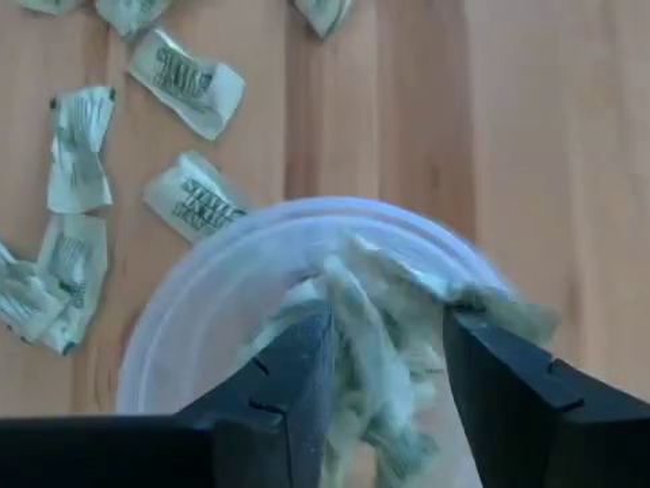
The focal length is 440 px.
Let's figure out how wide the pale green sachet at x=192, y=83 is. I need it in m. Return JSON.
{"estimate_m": 0.027}

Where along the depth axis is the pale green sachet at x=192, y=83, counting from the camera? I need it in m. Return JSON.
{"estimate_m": 0.207}

